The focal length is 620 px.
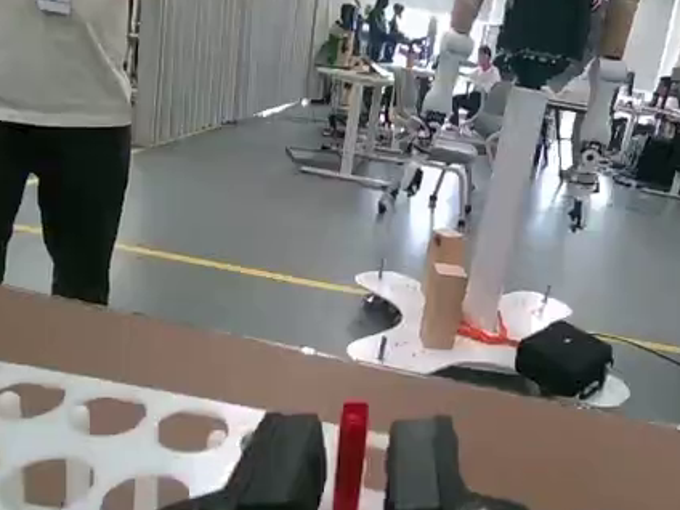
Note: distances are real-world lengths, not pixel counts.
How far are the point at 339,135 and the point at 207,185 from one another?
2502mm

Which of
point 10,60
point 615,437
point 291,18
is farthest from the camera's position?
point 291,18

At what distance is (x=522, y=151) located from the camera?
6.103 ft

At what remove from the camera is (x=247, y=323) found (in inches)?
86.32

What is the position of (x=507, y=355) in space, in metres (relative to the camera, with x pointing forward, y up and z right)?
(1.898, -0.313, 0.523)

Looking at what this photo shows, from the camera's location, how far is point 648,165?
6130mm

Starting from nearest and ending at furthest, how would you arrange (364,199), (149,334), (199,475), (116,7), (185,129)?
(199,475) < (149,334) < (116,7) < (364,199) < (185,129)

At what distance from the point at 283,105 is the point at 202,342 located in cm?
725.2

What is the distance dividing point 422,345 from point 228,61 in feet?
14.725

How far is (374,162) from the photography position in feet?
17.181

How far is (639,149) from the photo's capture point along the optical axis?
20.374ft

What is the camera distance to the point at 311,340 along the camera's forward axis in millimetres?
2115

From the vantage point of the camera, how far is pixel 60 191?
1330mm

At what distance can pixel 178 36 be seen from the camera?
4.706 m

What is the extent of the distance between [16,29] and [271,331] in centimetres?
124.4

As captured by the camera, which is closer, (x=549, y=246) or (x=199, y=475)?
(x=199, y=475)

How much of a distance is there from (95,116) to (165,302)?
1094 millimetres

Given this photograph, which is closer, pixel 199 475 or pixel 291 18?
pixel 199 475

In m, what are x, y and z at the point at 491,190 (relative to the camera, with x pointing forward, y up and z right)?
(1.948, 0.208, 0.485)

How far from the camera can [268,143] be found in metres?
5.420

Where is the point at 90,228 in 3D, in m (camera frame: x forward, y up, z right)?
(1.375, 0.057, -0.528)

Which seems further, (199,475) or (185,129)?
(185,129)

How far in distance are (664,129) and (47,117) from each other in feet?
20.493
